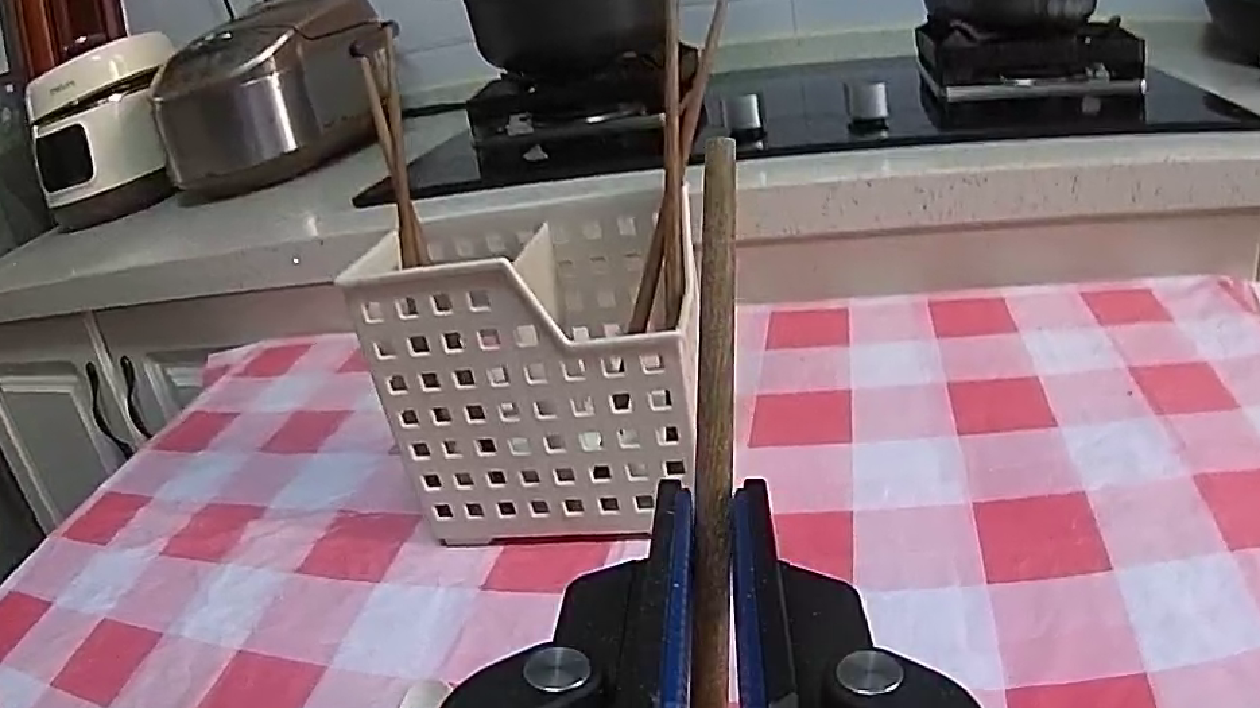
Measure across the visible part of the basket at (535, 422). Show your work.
Actual span ≈ 15.4 cm
Opposite edges: (509, 222), (547, 535)
Span in pixels = sqrt((547 - 509)^2 + (535 - 222)^2) = 315 px
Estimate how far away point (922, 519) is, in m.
0.369
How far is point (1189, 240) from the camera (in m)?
0.551
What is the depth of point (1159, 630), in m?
0.275
